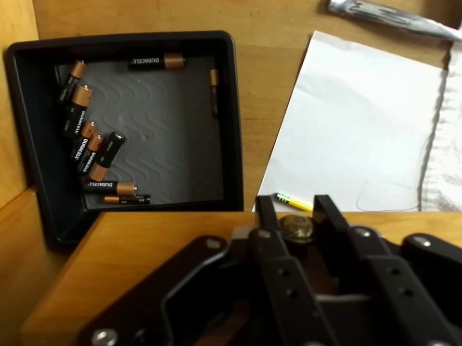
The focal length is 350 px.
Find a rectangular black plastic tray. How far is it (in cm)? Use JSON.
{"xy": [179, 157], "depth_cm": 33.2}
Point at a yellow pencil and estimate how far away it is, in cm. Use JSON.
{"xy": [284, 196], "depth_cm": 36.4}
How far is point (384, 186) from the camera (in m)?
0.361
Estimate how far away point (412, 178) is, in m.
0.356
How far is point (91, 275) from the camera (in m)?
0.146
